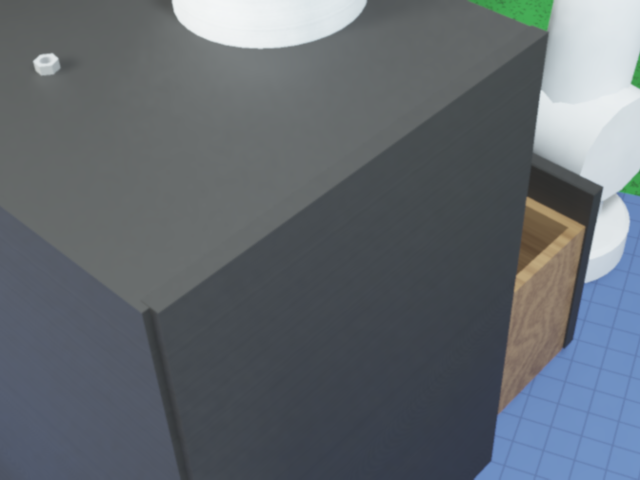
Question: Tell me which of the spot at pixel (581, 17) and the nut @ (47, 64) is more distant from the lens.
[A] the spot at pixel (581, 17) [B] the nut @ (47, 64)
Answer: A

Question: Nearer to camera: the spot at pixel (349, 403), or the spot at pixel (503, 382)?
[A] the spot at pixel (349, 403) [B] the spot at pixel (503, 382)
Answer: A

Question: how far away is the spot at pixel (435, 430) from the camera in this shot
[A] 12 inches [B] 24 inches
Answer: B

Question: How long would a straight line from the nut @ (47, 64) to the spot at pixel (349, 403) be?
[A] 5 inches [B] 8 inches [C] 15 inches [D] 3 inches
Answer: B

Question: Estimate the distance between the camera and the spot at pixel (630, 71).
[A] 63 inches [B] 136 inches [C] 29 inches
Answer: C

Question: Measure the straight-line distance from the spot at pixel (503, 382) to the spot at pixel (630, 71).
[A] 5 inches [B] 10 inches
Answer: B

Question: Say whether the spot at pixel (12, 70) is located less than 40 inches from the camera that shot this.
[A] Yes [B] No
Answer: A

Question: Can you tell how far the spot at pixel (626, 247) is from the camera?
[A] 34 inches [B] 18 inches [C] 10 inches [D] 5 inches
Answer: A

